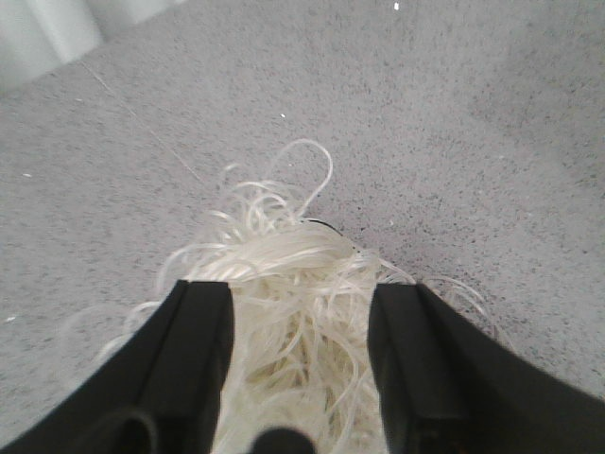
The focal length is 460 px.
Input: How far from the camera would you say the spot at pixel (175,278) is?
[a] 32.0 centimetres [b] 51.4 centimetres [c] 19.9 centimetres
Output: [a] 32.0 centimetres
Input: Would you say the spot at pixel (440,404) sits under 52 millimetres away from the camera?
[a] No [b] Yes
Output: [a] No
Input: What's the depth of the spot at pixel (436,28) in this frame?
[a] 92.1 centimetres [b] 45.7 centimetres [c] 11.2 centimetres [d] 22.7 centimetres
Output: [b] 45.7 centimetres
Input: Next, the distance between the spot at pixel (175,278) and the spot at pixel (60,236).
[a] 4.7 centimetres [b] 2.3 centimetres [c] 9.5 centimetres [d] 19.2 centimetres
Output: [c] 9.5 centimetres
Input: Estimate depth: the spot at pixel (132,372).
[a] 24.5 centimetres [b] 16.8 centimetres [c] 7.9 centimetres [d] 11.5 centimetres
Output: [c] 7.9 centimetres
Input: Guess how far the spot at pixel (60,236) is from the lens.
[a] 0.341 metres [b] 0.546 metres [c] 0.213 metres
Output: [a] 0.341 metres
